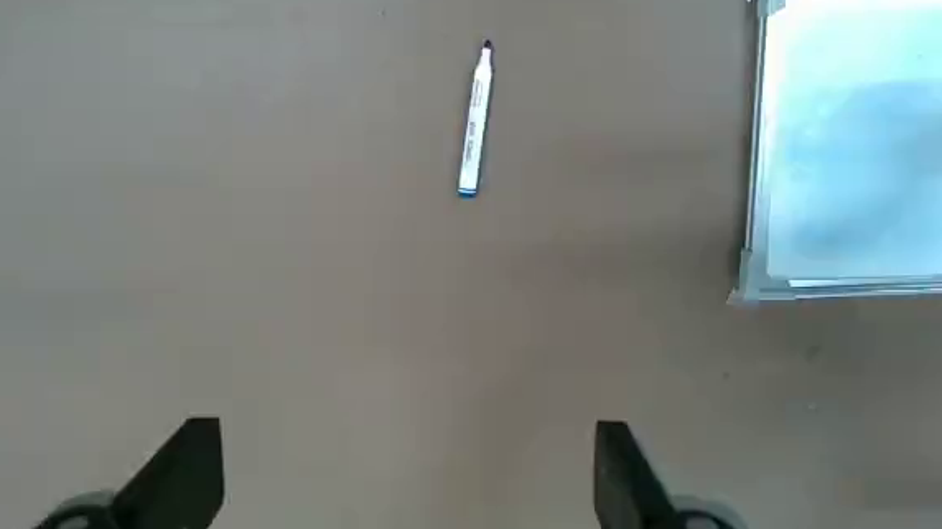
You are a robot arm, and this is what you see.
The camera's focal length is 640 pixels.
[request] How far past the fingertips, in the pointing direction, is the marker (m)? Answer in JSON.
[reply] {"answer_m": 0.423}
[request] What left-right shift would put the TCP in line with the marker (m)? Answer in JSON. Count right as positive.
[reply] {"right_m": 0.028}
[request] Up or down from the gripper's aim in the wrist cam: how far to the marker (m)? Answer in JSON. Use signs: + is up.
[reply] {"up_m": 0.088}
